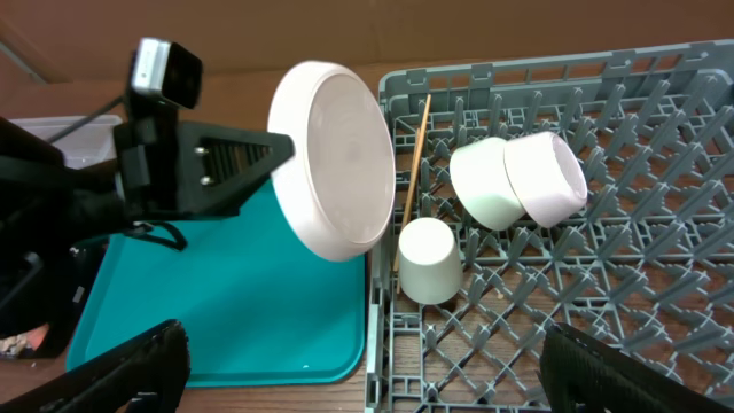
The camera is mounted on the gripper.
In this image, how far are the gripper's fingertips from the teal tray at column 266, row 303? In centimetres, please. 44.4
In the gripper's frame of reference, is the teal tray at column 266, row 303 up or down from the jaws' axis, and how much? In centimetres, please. down by 26.1
